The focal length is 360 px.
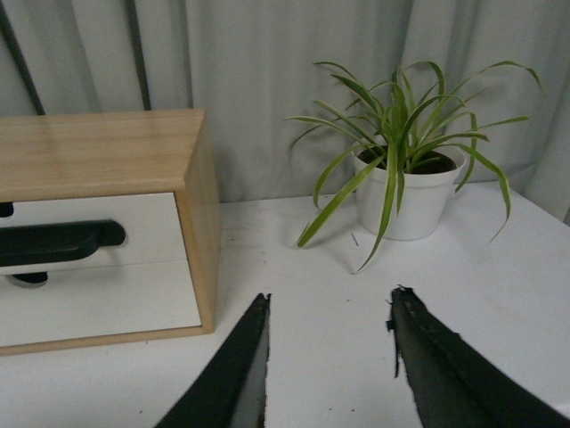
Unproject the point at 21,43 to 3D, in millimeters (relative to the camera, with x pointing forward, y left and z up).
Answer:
(518, 388, 258)

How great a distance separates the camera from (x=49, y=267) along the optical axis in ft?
1.14

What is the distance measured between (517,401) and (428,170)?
1.926ft

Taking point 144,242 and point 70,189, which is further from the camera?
point 144,242

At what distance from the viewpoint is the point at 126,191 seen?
1.064 feet

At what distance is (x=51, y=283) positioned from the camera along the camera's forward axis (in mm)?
368

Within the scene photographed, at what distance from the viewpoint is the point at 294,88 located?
24.06 inches

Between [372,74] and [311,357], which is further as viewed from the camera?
[372,74]

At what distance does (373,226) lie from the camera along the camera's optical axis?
61.9cm

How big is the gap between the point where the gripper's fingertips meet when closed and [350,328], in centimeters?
37.3

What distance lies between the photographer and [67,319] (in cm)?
39.8

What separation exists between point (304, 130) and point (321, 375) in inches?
16.88

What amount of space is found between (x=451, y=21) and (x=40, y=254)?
0.65 m

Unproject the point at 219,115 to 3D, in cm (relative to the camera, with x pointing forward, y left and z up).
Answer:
(61.7, 11.5, 17.9)

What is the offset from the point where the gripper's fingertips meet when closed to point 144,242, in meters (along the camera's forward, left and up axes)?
(0.255, 0.149, -0.002)

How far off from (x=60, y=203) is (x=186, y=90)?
341 mm

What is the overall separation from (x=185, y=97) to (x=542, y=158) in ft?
2.31

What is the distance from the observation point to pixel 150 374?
0.39 metres

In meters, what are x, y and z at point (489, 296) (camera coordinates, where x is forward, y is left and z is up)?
(0.490, -0.284, -0.109)

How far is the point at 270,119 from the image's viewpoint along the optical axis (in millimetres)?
636

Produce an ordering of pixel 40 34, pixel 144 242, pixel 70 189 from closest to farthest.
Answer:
pixel 70 189 < pixel 144 242 < pixel 40 34

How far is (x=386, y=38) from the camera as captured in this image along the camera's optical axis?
59.1 cm

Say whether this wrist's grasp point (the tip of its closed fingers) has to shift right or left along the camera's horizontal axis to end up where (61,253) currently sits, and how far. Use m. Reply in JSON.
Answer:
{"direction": "left", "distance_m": 0.206}

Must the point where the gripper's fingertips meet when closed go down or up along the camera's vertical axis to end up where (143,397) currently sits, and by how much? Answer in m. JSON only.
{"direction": "down", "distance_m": 0.165}

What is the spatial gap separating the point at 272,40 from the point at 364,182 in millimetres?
273

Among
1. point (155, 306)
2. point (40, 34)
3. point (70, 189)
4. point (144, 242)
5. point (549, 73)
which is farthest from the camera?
point (549, 73)

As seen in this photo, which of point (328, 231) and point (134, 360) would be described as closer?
point (134, 360)
